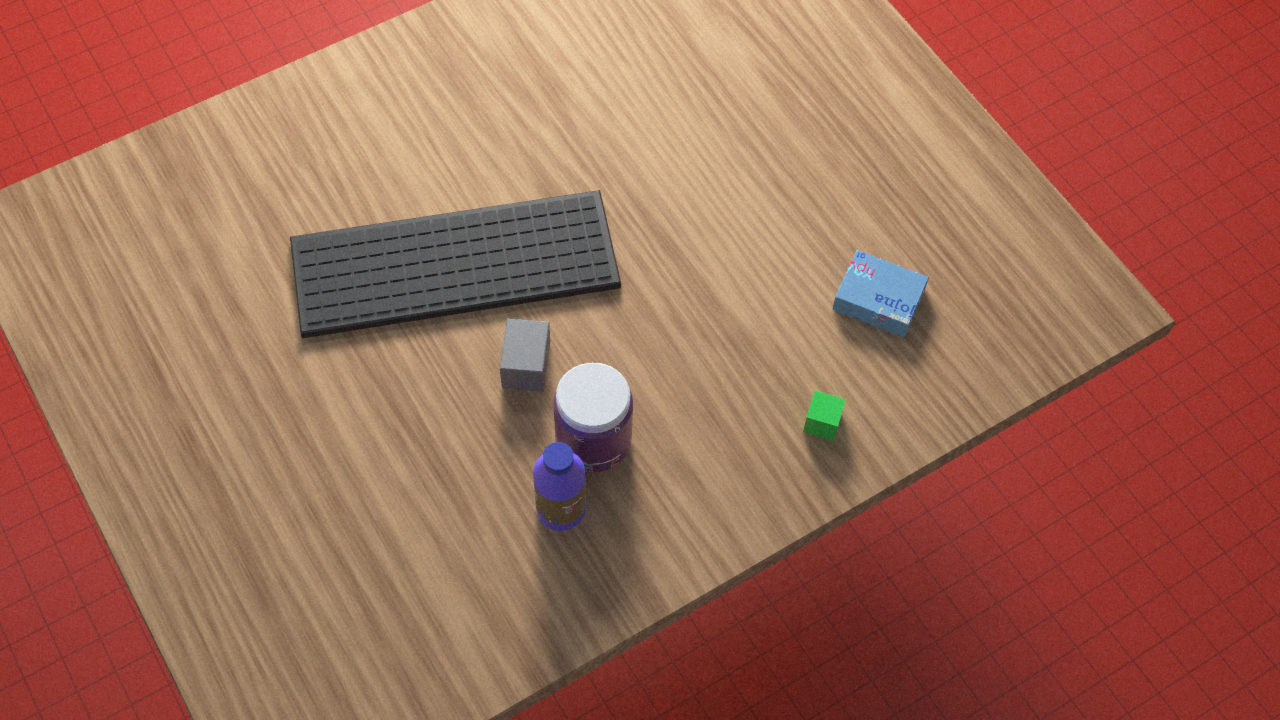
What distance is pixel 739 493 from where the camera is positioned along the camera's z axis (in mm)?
1682

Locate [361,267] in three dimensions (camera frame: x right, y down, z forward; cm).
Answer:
(-31.2, -10.4, 178.9)

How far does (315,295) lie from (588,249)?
30.8 centimetres

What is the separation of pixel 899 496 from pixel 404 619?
1.088m

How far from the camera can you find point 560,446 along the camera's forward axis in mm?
1566

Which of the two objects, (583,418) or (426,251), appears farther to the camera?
(426,251)

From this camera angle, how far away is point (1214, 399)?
2581mm

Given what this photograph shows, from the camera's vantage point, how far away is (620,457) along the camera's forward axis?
66.14 inches

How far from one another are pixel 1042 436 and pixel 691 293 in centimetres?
96.1

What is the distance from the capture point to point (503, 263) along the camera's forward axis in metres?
1.797

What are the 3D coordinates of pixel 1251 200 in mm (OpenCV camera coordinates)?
(1061, -277, 2775)

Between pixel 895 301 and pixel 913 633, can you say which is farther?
pixel 913 633

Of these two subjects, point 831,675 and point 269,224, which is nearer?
point 269,224

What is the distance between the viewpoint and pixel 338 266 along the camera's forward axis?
178.9cm

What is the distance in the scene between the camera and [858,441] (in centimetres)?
171.5

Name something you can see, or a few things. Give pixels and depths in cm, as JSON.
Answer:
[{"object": "keyboard", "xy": [452, 263], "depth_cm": 179.4}, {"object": "bottle", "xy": [559, 487], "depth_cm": 157.6}]

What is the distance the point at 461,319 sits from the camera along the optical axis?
5.836 feet

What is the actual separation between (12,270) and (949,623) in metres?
1.397
